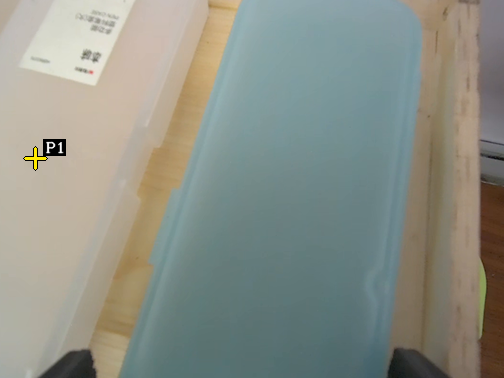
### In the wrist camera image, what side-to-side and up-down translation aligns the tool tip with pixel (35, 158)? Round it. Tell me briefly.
Needs 8cm left and 4cm up to point at pixel (35, 158).

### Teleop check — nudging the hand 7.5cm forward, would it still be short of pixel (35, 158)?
no

